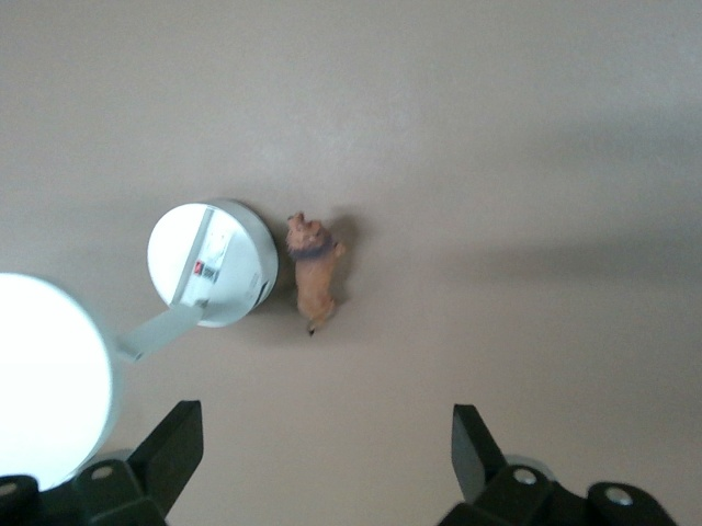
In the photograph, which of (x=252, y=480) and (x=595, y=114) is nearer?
(x=595, y=114)

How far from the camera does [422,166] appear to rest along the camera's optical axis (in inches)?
13.98

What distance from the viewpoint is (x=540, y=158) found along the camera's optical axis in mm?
332

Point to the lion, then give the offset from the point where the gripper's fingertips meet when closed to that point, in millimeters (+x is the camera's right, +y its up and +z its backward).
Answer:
(312,270), offset (-23, 60, -173)

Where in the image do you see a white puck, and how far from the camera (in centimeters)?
(214, 263), 40.1 centimeters

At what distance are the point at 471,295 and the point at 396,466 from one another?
20.5 cm

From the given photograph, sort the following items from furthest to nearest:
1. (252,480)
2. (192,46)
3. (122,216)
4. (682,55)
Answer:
(252,480) > (122,216) > (192,46) > (682,55)

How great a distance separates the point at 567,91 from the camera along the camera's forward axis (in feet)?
1.034

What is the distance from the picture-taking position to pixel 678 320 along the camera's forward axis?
0.340 m

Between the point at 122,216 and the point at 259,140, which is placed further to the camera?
the point at 122,216

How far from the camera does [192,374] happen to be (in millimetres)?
476

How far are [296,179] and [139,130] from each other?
0.165 metres

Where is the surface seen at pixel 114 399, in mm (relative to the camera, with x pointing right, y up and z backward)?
(-128, -70, -225)

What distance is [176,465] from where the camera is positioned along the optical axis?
5.06 inches

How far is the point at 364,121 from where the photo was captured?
356mm

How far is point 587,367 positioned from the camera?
1.208 feet

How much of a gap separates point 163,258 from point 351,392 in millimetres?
226

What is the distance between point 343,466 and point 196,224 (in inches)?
11.70

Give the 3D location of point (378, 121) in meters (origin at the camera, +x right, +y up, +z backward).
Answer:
(0.020, 0.122, -0.353)
